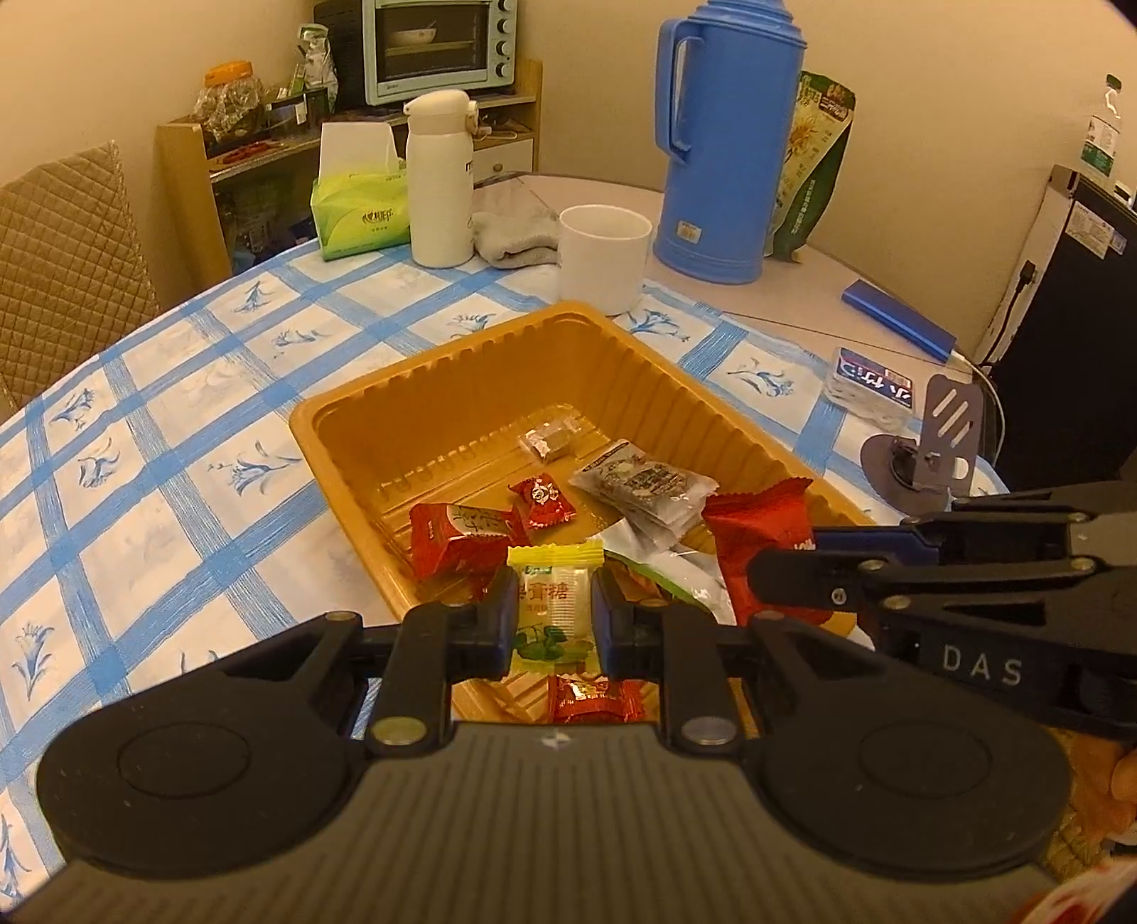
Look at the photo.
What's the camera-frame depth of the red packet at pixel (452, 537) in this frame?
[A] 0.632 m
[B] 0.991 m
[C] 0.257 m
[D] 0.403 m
C
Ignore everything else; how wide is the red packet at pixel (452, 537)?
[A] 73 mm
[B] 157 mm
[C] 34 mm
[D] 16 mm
C
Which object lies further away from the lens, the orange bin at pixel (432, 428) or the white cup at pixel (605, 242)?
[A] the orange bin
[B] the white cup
B
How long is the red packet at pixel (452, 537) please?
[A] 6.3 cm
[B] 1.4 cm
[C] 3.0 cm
A
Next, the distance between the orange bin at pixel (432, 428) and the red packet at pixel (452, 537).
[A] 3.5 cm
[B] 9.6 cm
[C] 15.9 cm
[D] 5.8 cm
B
